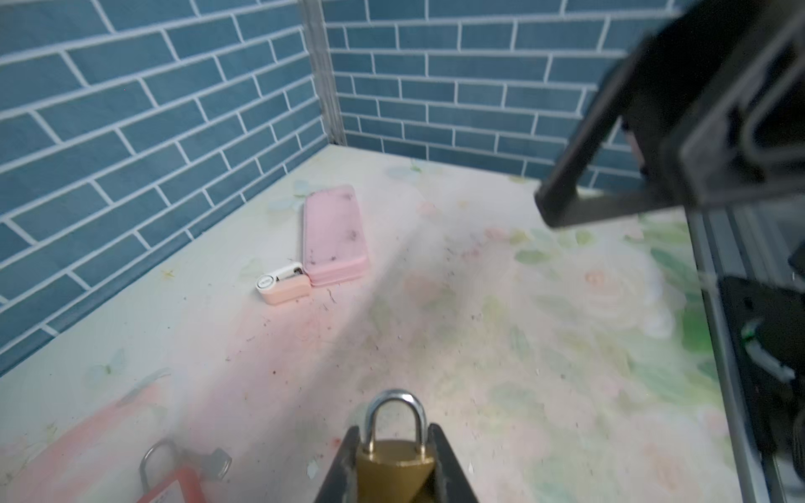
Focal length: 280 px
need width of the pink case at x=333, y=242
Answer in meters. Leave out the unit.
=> 0.089
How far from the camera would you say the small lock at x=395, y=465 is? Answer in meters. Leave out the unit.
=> 0.072
